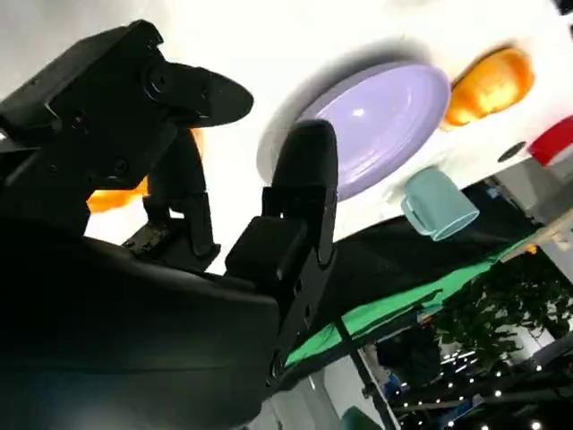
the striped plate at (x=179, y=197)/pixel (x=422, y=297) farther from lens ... striped plate not found
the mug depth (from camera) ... 502 millimeters
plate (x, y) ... (x=385, y=125)
